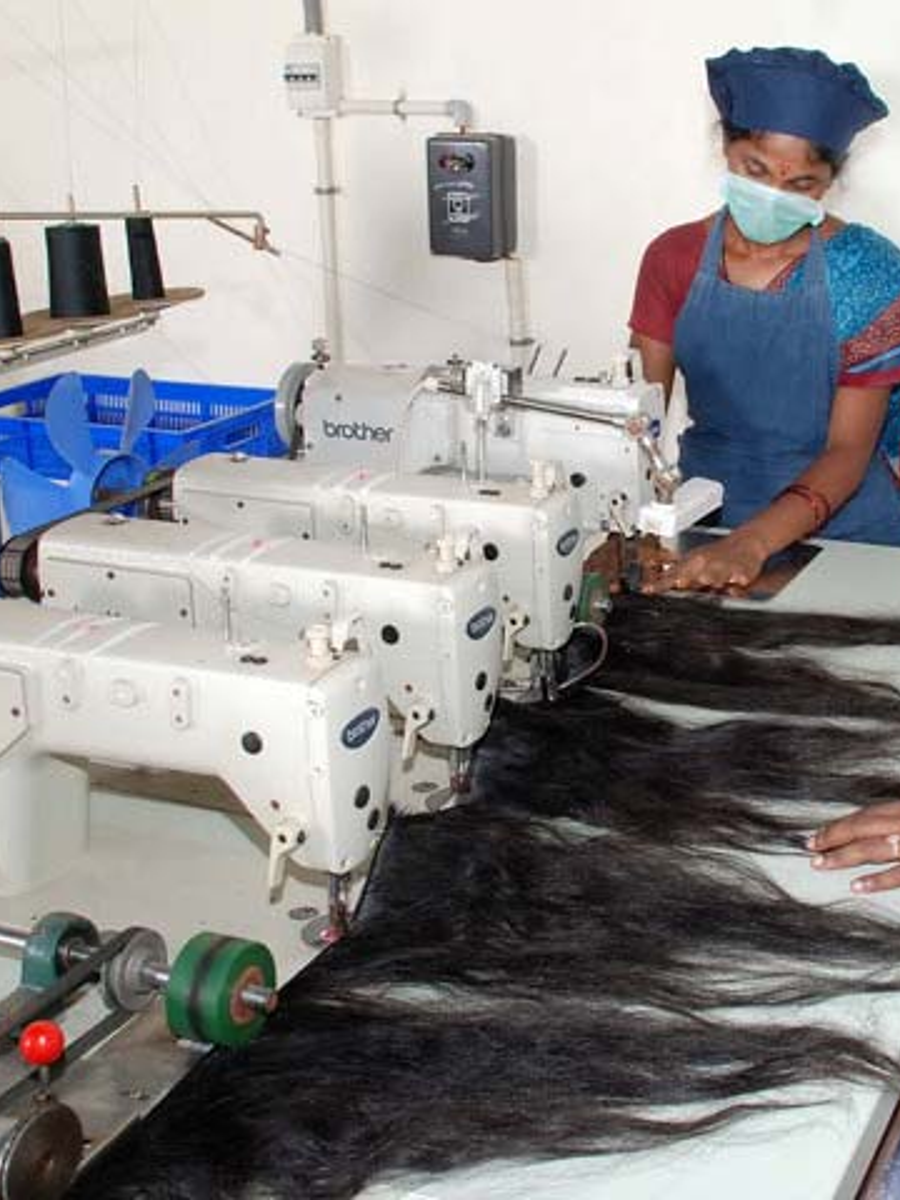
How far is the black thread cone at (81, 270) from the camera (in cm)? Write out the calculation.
Edges: (70, 221), (80, 319)
Physical size ≈ 17.0 cm
Size in pixels = √((80 - 70)² + (319 - 221)²) = 99 px
Focal length ≈ 1670 px
Depth = focal length × physical size / size in pixels = 1670 × 17.0 / 99 = 286.8 cm
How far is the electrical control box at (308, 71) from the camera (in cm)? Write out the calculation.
Edges: (312, 34), (312, 119)
Physical size ≈ 23.4 cm
Size in pixels = 119 - 34 = 85 px
Depth = focal length × physical size / size in pixels = 1670 × 23.4 / 85 = 459.7 cm
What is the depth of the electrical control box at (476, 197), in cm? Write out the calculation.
Edges: (470, 132), (471, 261)
Physical size ≈ 33.8 cm
Size in pixels = √((471 - 470)² + (261 - 132)²) = 129 px
Depth = focal length × physical size / size in pixels = 1670 × 33.8 / 129 = 437.6 cm
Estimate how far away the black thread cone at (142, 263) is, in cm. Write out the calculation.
Edges: (140, 216), (149, 300)
Physical size ≈ 16.2 cm
Size in pixels = √((149 - 140)² + (300 - 216)²) = 84 px
Depth = focal length × physical size / size in pixels = 1670 × 16.2 / 84 = 322.1 cm
